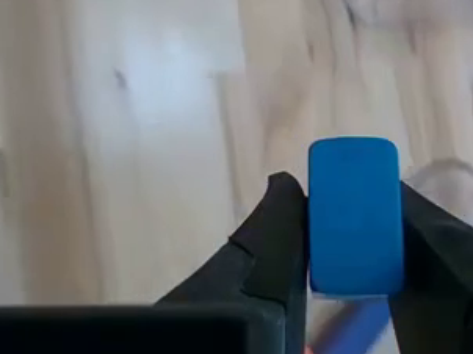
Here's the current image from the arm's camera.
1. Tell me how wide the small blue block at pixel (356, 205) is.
Approximately 1.5 cm.
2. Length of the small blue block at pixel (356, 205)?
Approximately 2.6 cm.
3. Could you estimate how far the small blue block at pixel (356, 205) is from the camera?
Approximately 8.4 cm.
